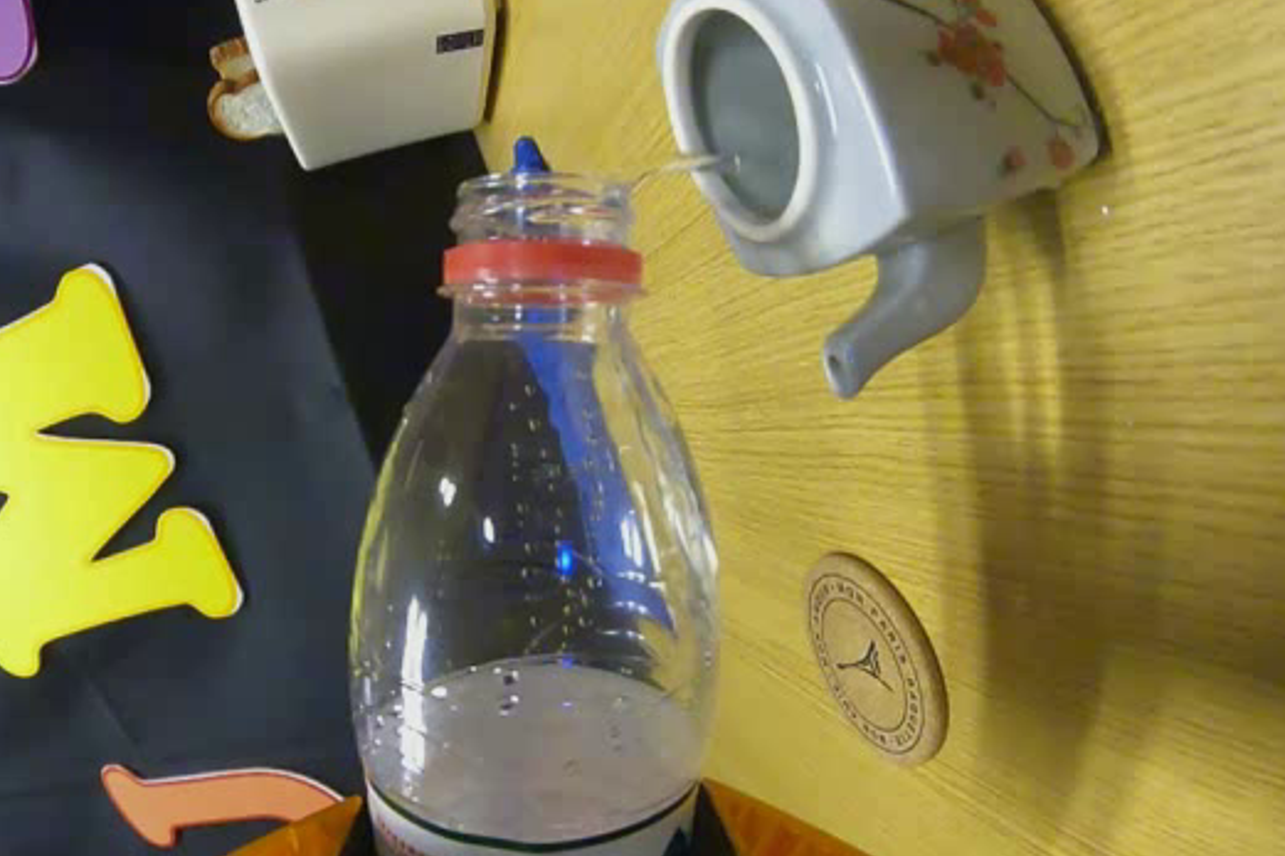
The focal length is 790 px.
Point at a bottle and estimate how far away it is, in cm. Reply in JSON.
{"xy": [536, 556], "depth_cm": 10.0}
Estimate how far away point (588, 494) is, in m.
0.102
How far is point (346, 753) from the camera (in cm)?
68.0
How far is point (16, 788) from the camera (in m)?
0.664
